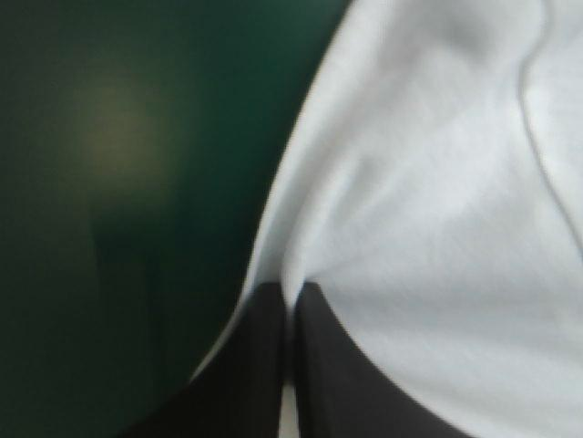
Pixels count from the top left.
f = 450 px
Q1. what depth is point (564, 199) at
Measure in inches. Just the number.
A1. 4.6

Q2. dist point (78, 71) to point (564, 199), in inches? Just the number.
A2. 4.8

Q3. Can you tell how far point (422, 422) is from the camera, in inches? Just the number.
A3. 2.4

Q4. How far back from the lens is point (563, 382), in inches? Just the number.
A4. 5.2

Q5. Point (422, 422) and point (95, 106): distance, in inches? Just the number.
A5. 3.6

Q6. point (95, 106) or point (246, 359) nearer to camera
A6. point (246, 359)

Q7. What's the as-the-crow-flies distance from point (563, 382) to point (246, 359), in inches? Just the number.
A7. 4.1

